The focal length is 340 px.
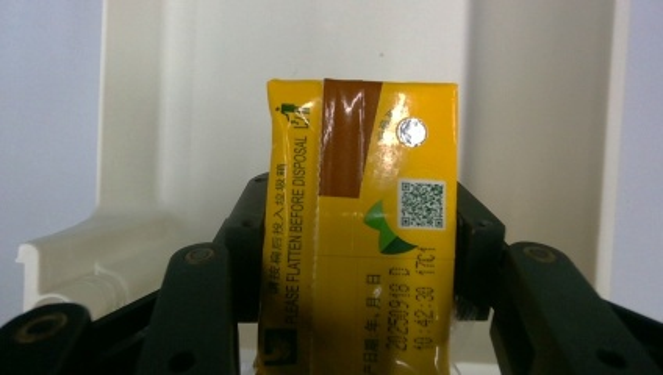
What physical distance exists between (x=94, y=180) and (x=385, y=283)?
19.4 cm

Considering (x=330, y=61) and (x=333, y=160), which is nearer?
(x=333, y=160)

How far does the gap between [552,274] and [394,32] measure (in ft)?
0.53

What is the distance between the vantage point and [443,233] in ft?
0.24

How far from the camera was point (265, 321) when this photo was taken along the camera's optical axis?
74mm

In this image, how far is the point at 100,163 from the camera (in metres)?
0.16

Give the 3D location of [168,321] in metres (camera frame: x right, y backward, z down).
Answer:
(-0.025, -0.053, 0.021)

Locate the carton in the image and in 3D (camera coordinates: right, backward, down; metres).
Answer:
(365, 235), at (0.007, -0.073, 0.010)

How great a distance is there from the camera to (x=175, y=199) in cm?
19.2

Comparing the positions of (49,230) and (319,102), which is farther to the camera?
(49,230)

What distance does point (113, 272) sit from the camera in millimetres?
138

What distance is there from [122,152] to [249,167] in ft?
0.21

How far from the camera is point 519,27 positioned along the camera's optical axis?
18.1 cm

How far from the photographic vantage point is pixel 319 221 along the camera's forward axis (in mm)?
73

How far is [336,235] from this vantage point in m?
0.07

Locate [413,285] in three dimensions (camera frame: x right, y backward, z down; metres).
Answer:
(0.018, -0.073, 0.021)

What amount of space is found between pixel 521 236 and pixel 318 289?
0.15 metres
